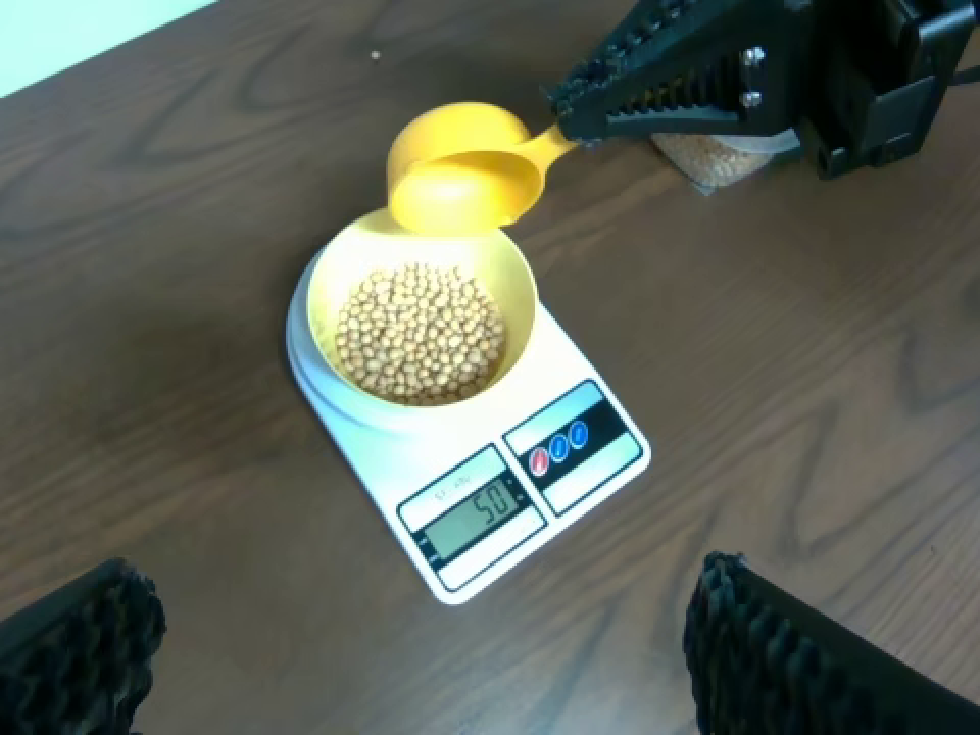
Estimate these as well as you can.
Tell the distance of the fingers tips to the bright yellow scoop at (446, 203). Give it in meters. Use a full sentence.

From the fingertips, the distance to the bright yellow scoop at (446, 203) comes to 0.215 metres.

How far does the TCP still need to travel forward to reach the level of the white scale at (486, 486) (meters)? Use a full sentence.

In the pointing direction, the distance still to close between the jaws and the white scale at (486, 486) is 0.236 metres.

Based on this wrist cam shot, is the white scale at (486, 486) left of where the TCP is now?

no

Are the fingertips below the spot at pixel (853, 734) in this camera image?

No.

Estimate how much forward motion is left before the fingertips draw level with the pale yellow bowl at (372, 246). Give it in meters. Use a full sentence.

In the pointing direction, the distance still to close between the jaws and the pale yellow bowl at (372, 246) is 0.298 metres.

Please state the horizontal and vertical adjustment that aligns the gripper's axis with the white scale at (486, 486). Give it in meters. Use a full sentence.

To center the white scale at (486, 486) on the tool axis, the gripper moves 0.032 metres right and 0.152 metres down.

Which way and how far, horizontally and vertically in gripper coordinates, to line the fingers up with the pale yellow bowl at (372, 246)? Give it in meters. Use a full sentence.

The sideways and vertical offset from the gripper's axis to the pale yellow bowl at (372, 246) is 0.033 metres left and 0.031 metres down.

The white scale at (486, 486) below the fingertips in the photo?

No.

